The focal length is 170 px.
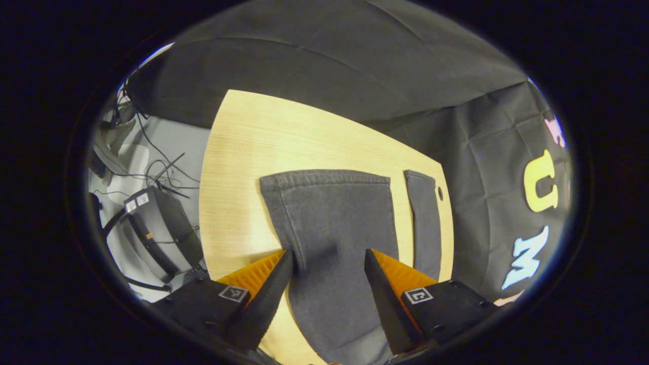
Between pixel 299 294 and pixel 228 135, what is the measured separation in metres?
0.236

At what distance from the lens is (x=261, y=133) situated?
19.6 cm

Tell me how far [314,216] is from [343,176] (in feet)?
0.273

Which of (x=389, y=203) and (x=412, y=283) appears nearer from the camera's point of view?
(x=412, y=283)

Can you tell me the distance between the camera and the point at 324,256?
18.2cm

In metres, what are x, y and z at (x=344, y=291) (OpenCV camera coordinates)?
(0.026, 0.167, 0.180)

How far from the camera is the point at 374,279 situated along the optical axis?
0.104 meters

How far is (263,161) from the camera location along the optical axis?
189 mm

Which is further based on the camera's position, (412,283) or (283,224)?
(283,224)

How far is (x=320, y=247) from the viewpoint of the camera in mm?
183

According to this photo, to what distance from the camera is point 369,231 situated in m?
0.243

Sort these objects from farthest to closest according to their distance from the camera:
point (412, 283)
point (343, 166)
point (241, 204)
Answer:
point (343, 166) > point (241, 204) > point (412, 283)

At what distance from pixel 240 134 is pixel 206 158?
0.186ft

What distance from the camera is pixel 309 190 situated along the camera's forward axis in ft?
0.644

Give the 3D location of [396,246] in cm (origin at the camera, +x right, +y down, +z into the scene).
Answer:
(14.5, 13.8, 28.5)

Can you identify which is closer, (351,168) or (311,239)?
(311,239)

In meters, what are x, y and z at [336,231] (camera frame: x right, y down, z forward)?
(0.015, 0.068, 0.204)

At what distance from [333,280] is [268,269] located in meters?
0.111

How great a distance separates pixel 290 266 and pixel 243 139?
6.99 inches

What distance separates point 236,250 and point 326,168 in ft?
0.580

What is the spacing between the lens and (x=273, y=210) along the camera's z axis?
0.565ft

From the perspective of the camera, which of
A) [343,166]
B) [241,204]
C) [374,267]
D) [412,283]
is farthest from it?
[343,166]

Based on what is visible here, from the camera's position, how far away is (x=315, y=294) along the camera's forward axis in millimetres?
158
